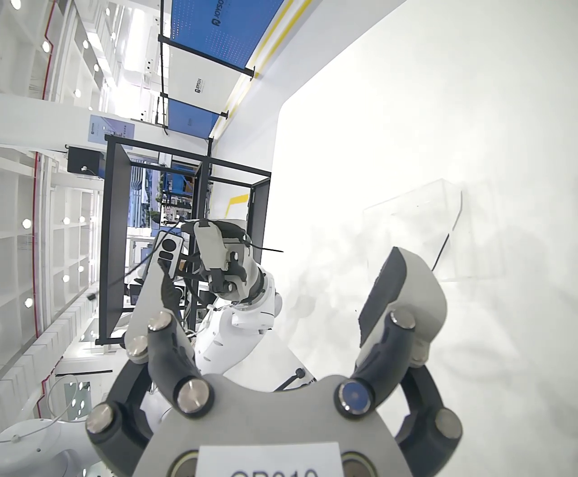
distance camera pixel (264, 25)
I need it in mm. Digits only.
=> 2100
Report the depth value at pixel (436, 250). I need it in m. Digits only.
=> 0.230
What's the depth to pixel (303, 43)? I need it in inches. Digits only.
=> 71.4
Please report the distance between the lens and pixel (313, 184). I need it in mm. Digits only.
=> 449
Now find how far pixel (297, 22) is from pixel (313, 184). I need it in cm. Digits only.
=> 246.2
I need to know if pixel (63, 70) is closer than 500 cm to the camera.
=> Yes
